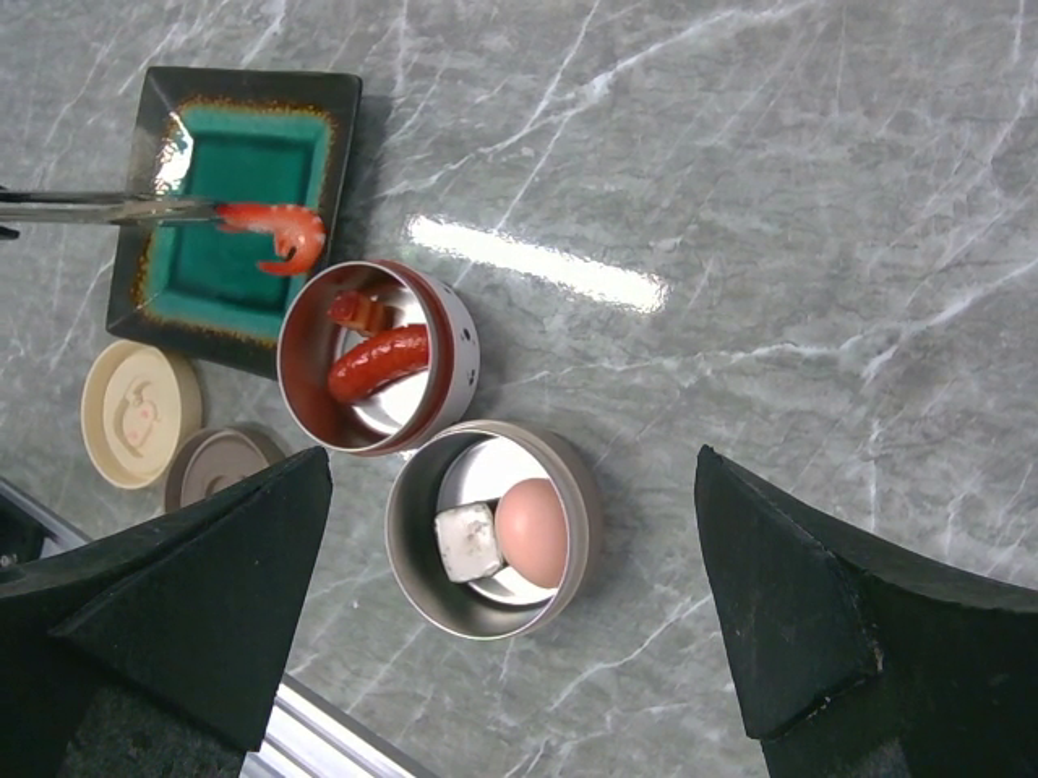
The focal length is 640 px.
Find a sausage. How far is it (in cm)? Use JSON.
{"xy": [377, 362], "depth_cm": 38.3}
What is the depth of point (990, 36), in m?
0.295
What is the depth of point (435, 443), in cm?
35.2
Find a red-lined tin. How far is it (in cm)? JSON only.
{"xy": [456, 347], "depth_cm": 35.9}
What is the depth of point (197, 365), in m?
0.491
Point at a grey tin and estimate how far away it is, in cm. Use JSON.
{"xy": [407, 559], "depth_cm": 35.9}
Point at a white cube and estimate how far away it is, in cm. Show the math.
Location: (466, 540)
Opposite edges: (459, 505), (477, 579)
Apparent size = √((477 − 459)² + (579 − 505)²) = 76 px
Real size ≈ 4.2 cm
Distance = focal length × real size ÷ apparent size = 640 × 4.2 ÷ 76 = 35.4 cm
